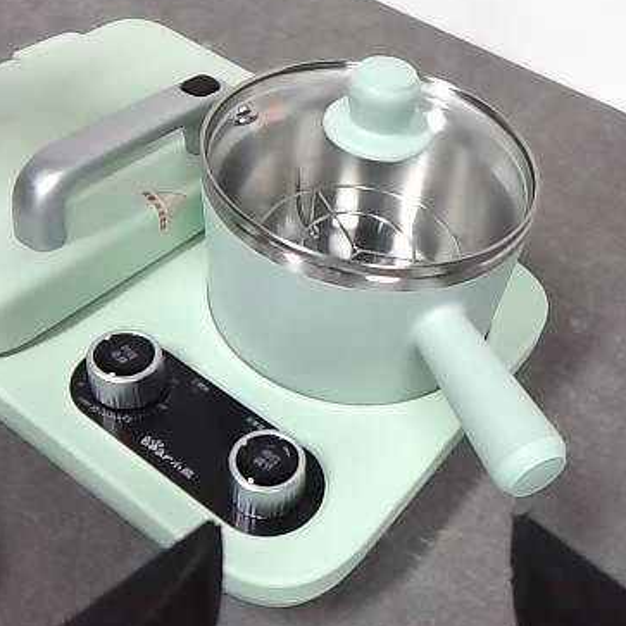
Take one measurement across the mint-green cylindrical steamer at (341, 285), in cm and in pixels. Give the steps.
Real size ~ 14.7 cm
Endpoints: (209, 299), (513, 269)
Size in the image = sqrt((513 - 209)**2 + (299 - 269)**2) = 305 px
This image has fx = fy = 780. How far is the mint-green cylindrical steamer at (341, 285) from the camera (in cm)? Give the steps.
Distance from the camera = focal length * real size / size in the image = 780 * 14.7 / 305 = 37.6 cm
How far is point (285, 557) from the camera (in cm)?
32.1
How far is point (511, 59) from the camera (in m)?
0.730
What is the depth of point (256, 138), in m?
0.365
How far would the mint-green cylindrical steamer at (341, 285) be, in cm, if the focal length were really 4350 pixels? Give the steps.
Distance from the camera = focal length * real size / size in the image = 4350 * 14.7 / 305 = 209.7 cm
